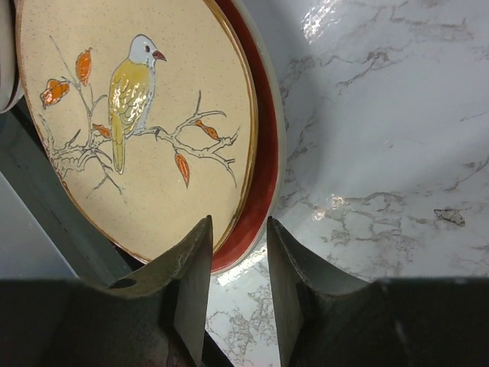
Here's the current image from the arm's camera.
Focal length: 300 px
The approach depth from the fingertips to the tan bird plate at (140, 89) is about 7.9 centimeters.
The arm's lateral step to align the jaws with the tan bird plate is 6.0 centimeters left.
